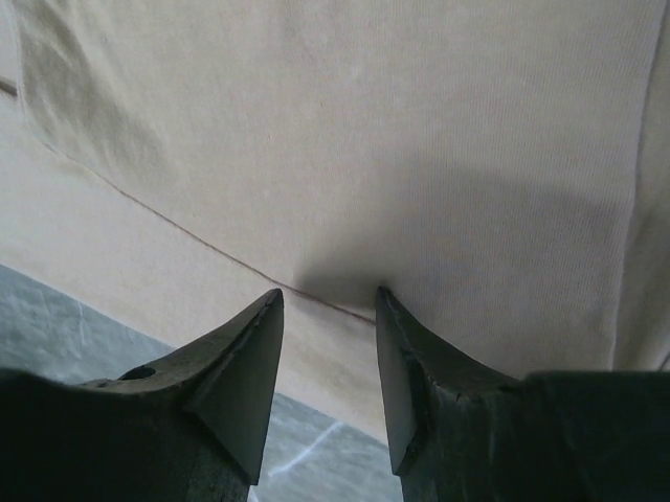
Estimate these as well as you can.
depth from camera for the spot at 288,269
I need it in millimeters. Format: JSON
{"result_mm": 159}
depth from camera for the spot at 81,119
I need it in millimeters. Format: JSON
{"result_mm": 160}
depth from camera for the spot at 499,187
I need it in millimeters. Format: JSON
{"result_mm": 113}
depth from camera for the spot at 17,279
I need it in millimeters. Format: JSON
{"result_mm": 255}
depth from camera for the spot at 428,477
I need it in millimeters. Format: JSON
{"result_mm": 70}
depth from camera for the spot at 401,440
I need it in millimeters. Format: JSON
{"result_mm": 87}
